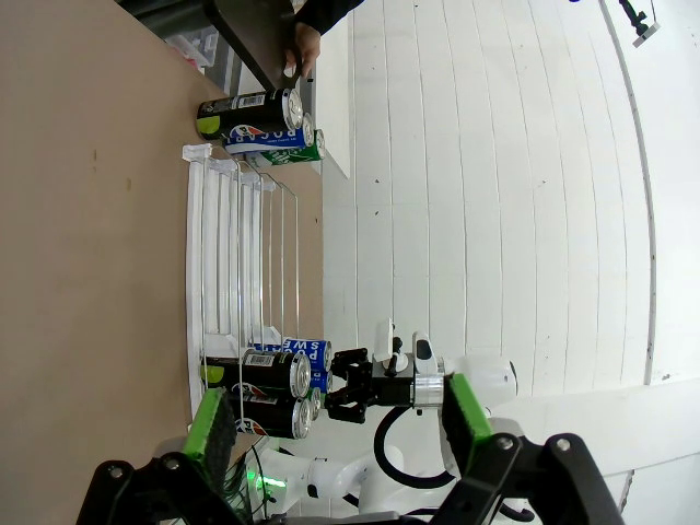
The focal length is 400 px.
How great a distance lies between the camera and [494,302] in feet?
6.716

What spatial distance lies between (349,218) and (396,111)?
0.684m

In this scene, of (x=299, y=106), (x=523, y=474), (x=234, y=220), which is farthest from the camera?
(x=234, y=220)

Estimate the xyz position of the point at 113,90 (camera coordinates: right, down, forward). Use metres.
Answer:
(-0.235, -0.176, 0.321)

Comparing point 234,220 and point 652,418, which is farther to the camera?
point 652,418

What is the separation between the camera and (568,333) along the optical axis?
1949 millimetres

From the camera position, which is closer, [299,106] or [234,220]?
[299,106]

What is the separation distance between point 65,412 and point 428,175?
2.087m

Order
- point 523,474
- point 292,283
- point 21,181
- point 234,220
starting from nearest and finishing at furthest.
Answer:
point 523,474 → point 21,181 → point 234,220 → point 292,283

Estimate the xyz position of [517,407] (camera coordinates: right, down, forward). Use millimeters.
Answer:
(925, 766, 1932)

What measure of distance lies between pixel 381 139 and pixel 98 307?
2.046 m

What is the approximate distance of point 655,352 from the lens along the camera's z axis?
1804 millimetres

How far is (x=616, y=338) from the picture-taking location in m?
1.887

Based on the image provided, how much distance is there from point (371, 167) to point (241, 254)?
1681 millimetres

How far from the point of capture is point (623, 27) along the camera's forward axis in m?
1.863

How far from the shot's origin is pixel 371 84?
2.178m

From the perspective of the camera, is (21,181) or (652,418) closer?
(21,181)

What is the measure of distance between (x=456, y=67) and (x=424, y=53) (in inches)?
8.28

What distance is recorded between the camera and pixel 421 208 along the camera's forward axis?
7.011ft

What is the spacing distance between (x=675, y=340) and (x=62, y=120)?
275.9 centimetres

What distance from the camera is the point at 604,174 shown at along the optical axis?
1.948 metres

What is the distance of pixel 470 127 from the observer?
2086mm

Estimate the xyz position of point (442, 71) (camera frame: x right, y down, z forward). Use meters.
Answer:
(0.558, -1.149, 2.105)
